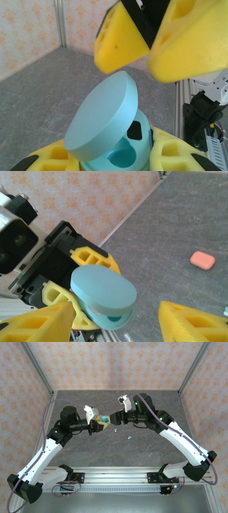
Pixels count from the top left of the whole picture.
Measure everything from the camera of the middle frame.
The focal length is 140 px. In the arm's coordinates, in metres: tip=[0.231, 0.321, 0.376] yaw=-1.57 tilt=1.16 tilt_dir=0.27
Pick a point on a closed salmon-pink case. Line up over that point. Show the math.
Closed salmon-pink case: at (202, 260)
Where the gripper would land: (118, 308)
Gap right in the image ≈ 0.094 m
Gap up in the image ≈ 0.199 m
Image right, in the arm's axes = (cos(yaw), sin(yaw)) = (cos(-1.57), sin(-1.57)) = (0.001, -1.000)
Image up, in the arm's axes = (-sin(yaw), cos(yaw)) = (1.000, 0.001)
Move = gap right · image right + gap up · image up = 0.094 · (0.001, -1.000) + 0.199 · (1.000, 0.001) = (0.199, -0.094) m
New position = tip + move = (0.231, 0.321) + (0.199, -0.094) = (0.430, 0.227) m
Distance to move = √(0.199² + (-0.094)²) = 0.220 m
Lined up already (within 0.02 m)? 0.220 ≥ 0.02, so no
